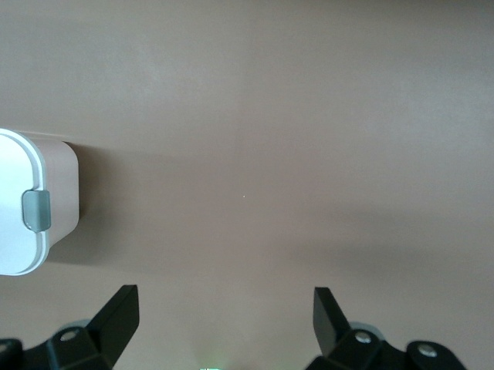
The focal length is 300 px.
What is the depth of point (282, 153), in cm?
57.5
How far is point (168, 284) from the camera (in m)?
0.639
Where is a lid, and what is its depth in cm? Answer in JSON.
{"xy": [25, 196], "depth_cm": 42.9}
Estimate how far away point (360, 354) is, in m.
0.097
